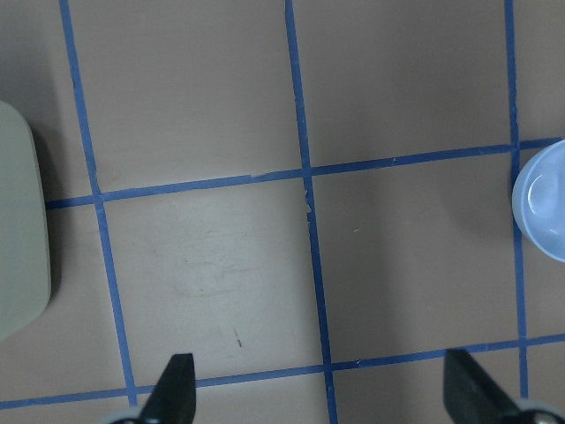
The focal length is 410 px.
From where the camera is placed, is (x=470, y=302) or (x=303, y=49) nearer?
(x=303, y=49)

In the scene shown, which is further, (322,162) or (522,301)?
(522,301)

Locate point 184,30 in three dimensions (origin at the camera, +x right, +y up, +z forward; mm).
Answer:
(-111, 191, 438)

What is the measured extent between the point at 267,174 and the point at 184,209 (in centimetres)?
10.3

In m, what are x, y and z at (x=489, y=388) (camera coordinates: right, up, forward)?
(0.054, -0.048, 0.112)

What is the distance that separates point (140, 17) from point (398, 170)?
324mm

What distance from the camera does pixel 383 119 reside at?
46.0 centimetres

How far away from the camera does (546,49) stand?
1.474 feet

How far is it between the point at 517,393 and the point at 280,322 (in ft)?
1.04

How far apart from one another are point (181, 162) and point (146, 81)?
9.3cm

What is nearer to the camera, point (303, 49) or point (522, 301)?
point (303, 49)

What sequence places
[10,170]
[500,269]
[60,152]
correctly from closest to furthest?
[10,170] → [60,152] → [500,269]

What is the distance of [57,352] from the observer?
0.50 meters

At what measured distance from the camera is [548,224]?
48.1 cm

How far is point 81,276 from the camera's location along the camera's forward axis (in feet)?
1.59

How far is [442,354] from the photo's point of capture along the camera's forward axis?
1.673ft

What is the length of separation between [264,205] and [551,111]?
1.115 ft

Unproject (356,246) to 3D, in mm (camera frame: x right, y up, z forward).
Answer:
(78, -41, 485)

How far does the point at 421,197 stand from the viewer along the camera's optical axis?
0.48m

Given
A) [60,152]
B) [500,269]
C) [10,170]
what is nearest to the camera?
[10,170]

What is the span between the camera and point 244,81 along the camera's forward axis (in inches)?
17.67

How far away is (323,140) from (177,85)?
171mm

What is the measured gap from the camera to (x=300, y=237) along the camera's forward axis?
481 millimetres
